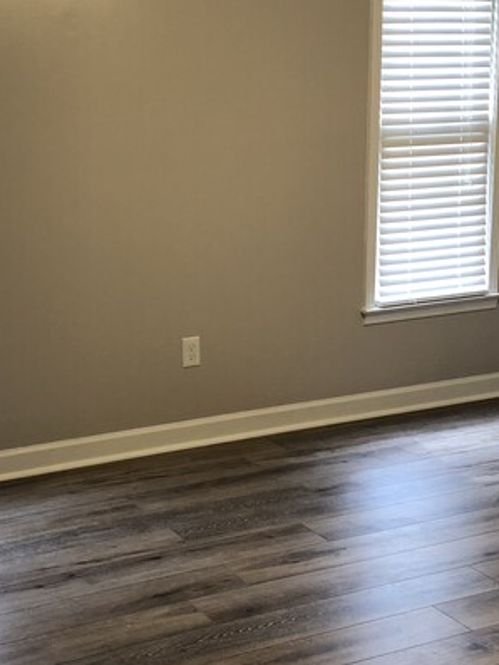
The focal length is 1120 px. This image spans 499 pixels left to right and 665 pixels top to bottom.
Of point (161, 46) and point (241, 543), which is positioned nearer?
point (241, 543)

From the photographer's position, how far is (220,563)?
354cm

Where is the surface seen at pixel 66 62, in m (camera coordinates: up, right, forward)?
(1.01, -0.69, 4.18)

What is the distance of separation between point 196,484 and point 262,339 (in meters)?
0.82

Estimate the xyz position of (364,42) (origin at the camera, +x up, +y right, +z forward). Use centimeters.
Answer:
(122, 48, 480)

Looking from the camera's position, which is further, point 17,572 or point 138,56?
point 138,56

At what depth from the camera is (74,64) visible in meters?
4.20

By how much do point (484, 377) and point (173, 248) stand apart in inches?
70.4

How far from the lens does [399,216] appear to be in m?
5.06

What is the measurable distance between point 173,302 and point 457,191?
149 cm

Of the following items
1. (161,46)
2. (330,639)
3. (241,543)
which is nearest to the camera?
(330,639)

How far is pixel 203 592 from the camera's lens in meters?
3.34

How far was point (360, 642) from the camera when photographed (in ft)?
9.92

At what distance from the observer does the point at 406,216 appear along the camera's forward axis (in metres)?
5.08

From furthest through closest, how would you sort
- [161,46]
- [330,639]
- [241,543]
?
[161,46] → [241,543] → [330,639]

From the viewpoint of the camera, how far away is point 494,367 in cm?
547

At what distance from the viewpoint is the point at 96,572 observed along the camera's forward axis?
3.48 meters

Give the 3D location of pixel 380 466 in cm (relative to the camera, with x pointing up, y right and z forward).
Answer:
(-53, 52, 445)

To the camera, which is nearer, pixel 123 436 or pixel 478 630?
pixel 478 630

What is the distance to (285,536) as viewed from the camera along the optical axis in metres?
3.75

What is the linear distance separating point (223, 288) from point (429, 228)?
42.5 inches

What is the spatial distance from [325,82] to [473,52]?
0.78 m

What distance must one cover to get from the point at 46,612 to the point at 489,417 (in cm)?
259
